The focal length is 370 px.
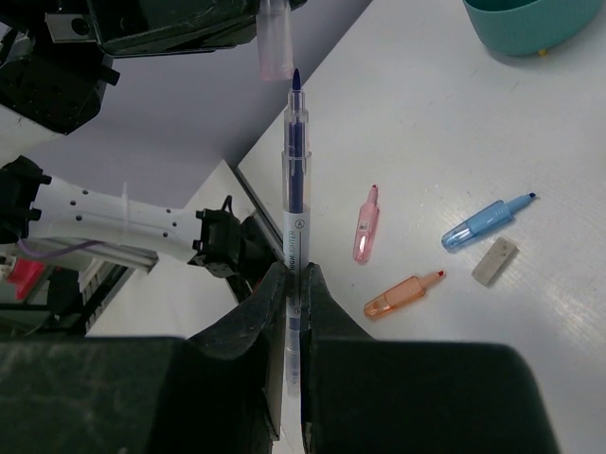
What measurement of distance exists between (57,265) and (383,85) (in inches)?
38.38

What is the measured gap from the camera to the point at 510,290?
397mm

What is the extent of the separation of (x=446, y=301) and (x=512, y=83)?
29.4 centimetres

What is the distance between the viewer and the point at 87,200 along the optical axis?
448 mm

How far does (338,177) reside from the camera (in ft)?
1.99

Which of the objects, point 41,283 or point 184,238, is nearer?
point 184,238

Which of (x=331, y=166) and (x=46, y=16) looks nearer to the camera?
(x=46, y=16)

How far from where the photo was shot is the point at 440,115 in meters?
0.53

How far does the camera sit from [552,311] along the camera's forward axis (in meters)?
0.37

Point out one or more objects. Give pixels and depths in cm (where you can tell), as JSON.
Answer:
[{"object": "clear cap", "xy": [273, 43]}, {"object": "uncapped pen", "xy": [295, 170], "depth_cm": 12.4}]

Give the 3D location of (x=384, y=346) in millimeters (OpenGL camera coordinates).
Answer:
(7, -11, -33)

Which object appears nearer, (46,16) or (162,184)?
(46,16)

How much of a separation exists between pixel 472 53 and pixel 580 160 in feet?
0.74

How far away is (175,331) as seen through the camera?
726 mm

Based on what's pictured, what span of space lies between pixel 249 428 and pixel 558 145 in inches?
18.70

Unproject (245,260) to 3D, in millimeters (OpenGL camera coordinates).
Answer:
(-103, -57, -583)

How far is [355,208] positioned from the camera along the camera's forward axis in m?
0.56

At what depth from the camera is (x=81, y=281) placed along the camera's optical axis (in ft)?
3.50
